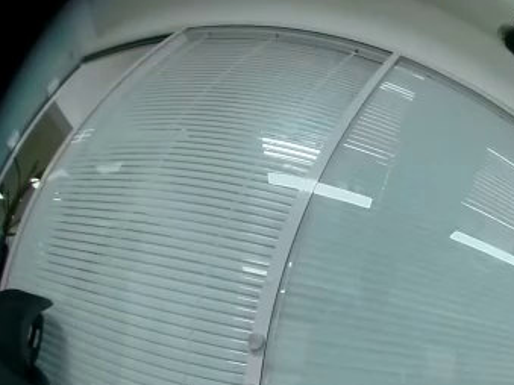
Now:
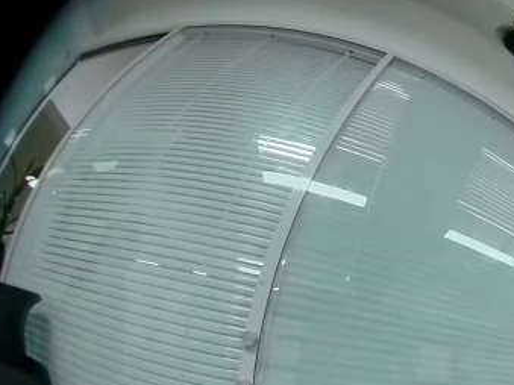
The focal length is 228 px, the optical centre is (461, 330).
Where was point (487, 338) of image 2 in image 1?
[497, 340]
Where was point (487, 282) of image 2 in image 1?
[496, 283]
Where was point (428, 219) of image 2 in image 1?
[435, 219]
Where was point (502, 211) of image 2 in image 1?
[510, 211]
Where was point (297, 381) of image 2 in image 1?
[304, 384]
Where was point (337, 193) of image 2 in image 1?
[342, 195]
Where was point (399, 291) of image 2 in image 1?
[407, 293]
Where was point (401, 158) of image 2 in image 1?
[408, 157]
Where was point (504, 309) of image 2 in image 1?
[513, 311]
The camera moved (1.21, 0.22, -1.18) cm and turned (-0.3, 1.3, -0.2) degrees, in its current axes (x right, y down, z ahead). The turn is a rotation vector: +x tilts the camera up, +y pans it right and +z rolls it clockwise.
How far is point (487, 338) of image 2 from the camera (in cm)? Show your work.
Match in image 1: (497, 340)
Lens distortion: small
With the camera's turn undone = (497, 340) rotated by (0.3, -1.3, 0.2) degrees = (492, 339)
Shift in x = 492 - 487 = 5 px, too small to triangulate
Depth by eye ~ 67.2 cm
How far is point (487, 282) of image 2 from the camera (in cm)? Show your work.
Match in image 1: (496, 283)
Lens distortion: small
With the camera's turn undone = (496, 283) rotated by (0.3, -1.3, 0.2) degrees = (491, 282)
Shift in x = 491 - 487 = 4 px, too small to triangulate
Depth by eye ~ 69.2 cm
